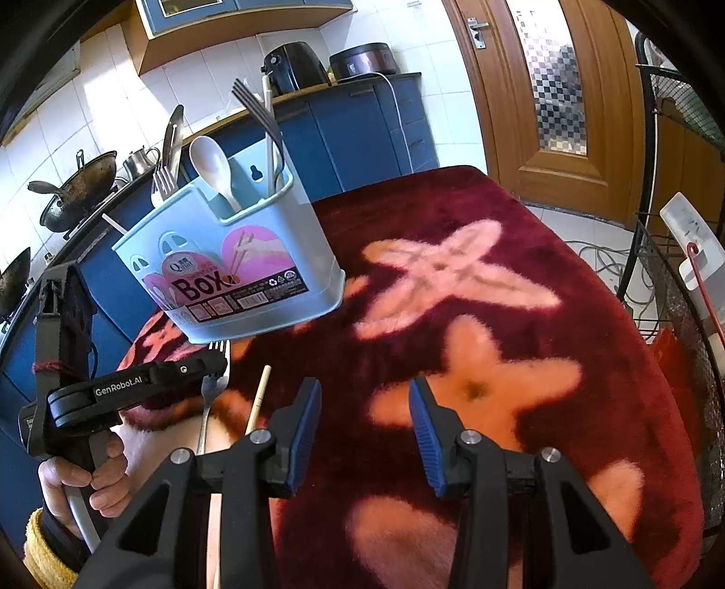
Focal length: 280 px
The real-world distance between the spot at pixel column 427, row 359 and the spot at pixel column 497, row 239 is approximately 138 mm.
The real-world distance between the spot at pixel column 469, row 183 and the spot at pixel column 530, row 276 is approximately 210 mm.
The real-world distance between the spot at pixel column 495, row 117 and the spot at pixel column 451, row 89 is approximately 267 mm.
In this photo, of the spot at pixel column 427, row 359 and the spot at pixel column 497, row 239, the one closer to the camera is the spot at pixel column 427, row 359.
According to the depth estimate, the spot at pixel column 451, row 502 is 93 mm from the camera.
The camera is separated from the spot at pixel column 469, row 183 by 322 mm.
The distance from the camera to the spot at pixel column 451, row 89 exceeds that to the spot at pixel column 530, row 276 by 822 mm.
